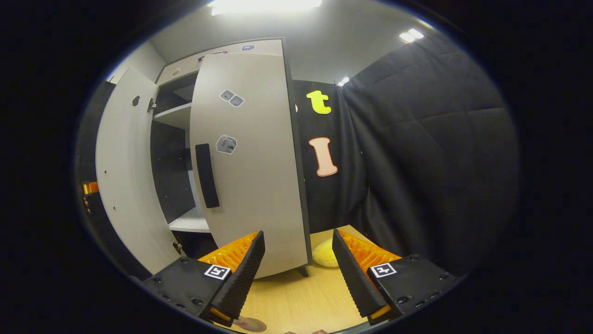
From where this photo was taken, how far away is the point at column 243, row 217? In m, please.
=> About 0.330 m
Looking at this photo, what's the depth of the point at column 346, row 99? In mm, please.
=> About 1197 mm
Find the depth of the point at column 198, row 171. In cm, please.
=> About 25.6 cm
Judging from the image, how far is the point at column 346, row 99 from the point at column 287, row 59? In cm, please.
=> About 105.4 cm
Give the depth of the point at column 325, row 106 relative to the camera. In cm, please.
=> About 116.9 cm
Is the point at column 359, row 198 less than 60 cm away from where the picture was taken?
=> No
